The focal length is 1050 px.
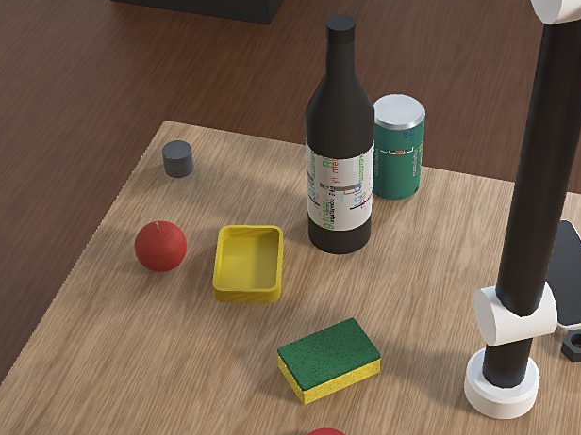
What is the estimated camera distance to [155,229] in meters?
1.204

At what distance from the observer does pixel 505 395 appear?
1049 millimetres

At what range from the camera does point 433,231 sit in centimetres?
126.8

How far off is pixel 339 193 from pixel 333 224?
5.0 cm

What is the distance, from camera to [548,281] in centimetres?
119.4

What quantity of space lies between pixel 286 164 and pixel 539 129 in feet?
1.900

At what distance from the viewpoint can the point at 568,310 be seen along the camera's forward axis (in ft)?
3.811

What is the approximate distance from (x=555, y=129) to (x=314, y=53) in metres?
2.078

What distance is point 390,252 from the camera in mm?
1244

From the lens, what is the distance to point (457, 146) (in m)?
2.556

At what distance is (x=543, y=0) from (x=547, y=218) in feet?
0.704

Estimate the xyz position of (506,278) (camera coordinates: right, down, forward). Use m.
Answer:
(0.197, 0.055, 0.950)

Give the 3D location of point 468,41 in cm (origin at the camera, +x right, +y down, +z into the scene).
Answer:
(48.6, -48.1, 286.8)

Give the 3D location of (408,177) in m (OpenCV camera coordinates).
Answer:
(0.145, -0.049, 1.281)

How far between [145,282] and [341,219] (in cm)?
24.0

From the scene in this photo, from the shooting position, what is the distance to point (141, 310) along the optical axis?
1191 mm

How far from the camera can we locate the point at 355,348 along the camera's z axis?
1.104 metres
